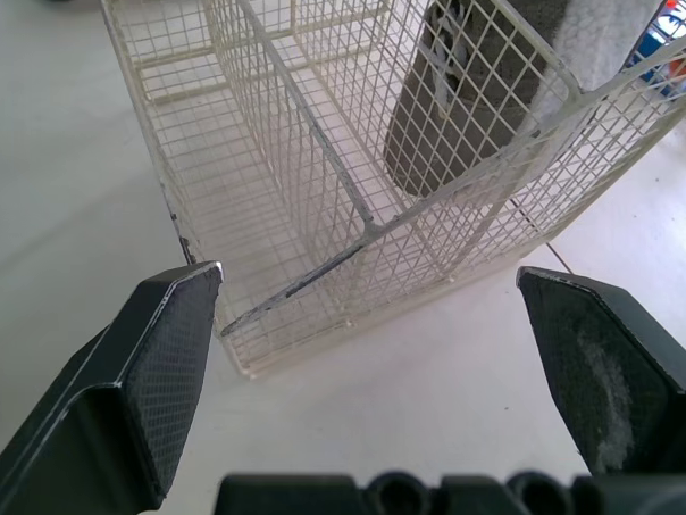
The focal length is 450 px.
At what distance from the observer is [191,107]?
36.1 centimetres

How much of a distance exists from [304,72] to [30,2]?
259 mm

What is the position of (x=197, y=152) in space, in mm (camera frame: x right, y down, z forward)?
(-113, -81, 342)

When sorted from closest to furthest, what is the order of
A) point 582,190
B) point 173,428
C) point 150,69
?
point 173,428 → point 582,190 → point 150,69

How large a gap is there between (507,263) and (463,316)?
0.053m

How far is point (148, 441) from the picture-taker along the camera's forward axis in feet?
0.207

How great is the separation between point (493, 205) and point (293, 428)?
6.42 inches

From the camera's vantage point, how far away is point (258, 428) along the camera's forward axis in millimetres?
251

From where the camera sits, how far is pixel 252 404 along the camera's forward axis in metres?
0.257

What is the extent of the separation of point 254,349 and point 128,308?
20.9 cm

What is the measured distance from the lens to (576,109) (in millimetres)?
145

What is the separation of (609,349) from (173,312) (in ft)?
0.231

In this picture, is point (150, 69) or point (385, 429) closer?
point (385, 429)

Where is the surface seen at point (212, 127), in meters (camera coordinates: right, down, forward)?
(-0.105, -0.104, 0.355)

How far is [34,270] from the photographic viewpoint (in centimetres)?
28.7

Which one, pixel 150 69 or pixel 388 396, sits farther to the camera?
pixel 150 69

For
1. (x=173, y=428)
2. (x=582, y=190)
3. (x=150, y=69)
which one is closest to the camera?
(x=173, y=428)

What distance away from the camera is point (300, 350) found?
273mm

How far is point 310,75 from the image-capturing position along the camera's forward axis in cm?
38.1

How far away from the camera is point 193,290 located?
8.5 centimetres

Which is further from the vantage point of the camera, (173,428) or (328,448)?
(328,448)

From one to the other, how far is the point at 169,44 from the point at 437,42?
0.933ft

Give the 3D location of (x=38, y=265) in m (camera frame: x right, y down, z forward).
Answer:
(-0.201, 0.005, 0.289)
